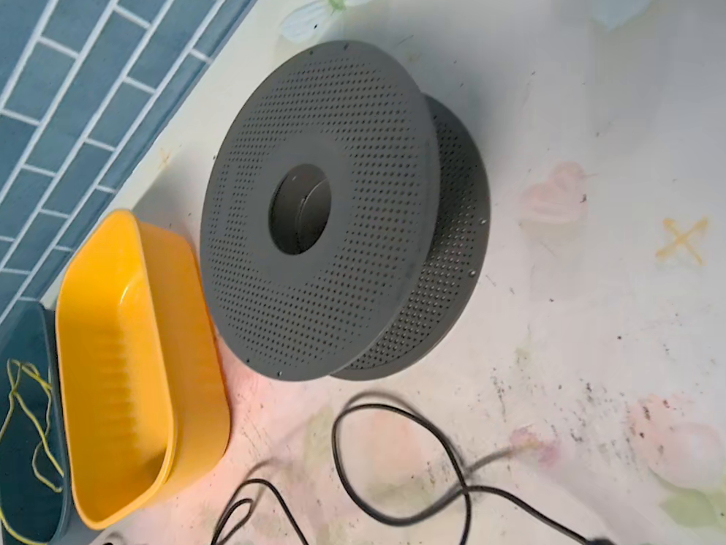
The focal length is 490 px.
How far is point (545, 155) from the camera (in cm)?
28.8
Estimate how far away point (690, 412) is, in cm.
23.1
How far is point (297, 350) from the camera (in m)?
0.296
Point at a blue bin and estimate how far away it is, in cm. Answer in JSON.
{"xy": [41, 514], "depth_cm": 54.7}
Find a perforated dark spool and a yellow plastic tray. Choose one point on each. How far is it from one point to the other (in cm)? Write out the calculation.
Perforated dark spool: pixel (348, 307), depth ≈ 27.5 cm
Yellow plastic tray: pixel (139, 359), depth ≈ 51.7 cm
Offset across the image ≈ 23.4 cm
Depth offset = 51.7 − 27.5 = 24.2 cm
Distance = √(offset across the image² + depth offset²) = √(23.4² + 24.2²) = 33.7 cm
